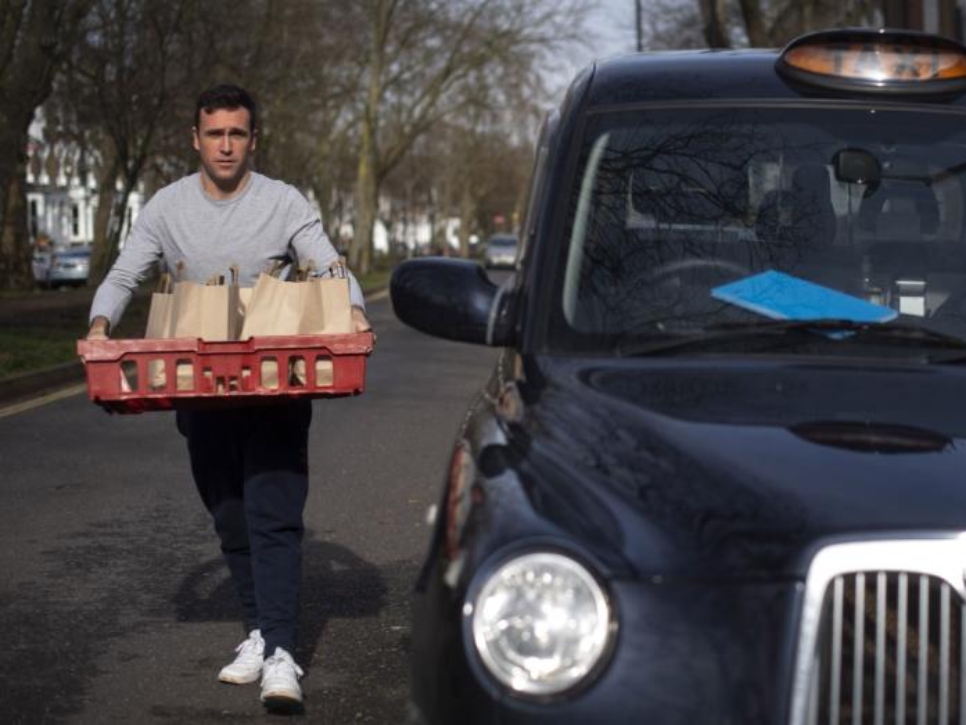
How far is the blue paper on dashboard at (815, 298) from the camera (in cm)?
405.9
